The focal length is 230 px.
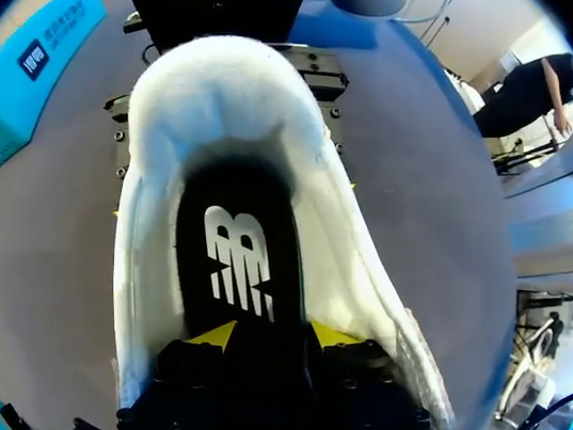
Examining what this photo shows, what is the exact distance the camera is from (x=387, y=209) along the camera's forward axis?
0.170 metres

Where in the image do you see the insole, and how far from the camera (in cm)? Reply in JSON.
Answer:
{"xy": [239, 221], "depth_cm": 10.8}

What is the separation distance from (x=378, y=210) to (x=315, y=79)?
11.1cm

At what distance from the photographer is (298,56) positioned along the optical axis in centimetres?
9.3

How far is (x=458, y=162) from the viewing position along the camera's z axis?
0.208 metres

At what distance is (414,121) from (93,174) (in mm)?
320

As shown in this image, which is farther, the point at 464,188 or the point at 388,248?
the point at 464,188

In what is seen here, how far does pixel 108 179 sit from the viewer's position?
13.8 cm

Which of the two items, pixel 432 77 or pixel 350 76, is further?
pixel 432 77

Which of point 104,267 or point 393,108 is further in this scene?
point 393,108

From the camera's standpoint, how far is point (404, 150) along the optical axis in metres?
0.191

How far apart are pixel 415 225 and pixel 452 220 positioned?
0.194ft

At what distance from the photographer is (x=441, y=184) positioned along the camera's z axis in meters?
0.192

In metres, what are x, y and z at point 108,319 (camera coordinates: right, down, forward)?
(-0.130, 0.073, 0.113)

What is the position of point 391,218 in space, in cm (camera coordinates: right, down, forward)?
(8.4, 0.1, 16.9)

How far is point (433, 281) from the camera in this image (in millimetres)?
163

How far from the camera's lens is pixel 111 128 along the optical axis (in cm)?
14.9

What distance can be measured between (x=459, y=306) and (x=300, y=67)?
0.787ft
